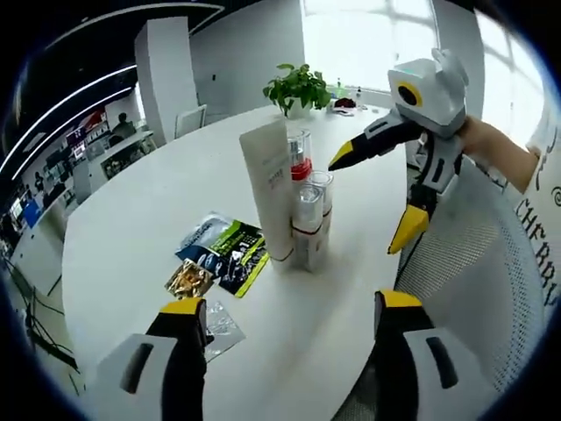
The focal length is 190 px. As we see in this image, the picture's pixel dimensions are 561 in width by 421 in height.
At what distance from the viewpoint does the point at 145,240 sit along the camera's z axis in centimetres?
30.3

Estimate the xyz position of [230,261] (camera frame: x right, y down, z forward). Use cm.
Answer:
(-8.1, 7.8, 26.2)

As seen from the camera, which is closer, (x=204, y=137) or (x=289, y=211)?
(x=289, y=211)

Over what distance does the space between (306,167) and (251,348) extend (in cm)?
21.6

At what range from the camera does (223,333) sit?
0.178 metres

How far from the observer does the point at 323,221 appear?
0.212m

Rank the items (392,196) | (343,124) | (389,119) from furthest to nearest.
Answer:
(343,124) > (392,196) > (389,119)

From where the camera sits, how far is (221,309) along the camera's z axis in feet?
0.671

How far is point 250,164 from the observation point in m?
0.137

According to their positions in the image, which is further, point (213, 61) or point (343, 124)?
point (213, 61)

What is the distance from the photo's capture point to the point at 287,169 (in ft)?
0.577

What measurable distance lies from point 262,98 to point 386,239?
2881 millimetres

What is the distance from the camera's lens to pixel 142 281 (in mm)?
230

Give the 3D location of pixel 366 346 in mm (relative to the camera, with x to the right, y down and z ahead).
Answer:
(93, 156, 153)

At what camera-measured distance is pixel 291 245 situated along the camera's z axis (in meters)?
0.217

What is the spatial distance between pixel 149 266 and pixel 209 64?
3626 mm

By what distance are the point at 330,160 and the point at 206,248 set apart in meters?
0.397
